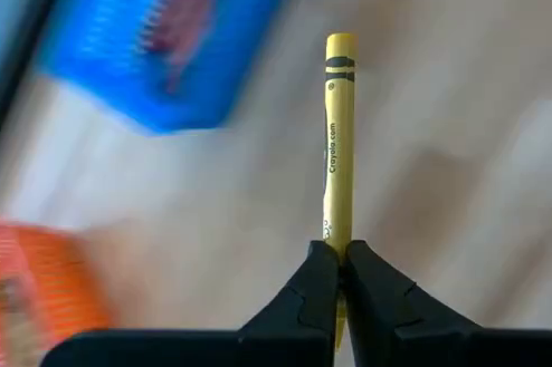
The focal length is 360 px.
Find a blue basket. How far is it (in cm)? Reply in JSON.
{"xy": [159, 60], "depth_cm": 25.6}
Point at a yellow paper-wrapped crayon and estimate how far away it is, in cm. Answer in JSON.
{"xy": [336, 138], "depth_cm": 9.9}
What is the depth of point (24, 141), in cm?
30.9
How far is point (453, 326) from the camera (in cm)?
5.9
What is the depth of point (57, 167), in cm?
29.4
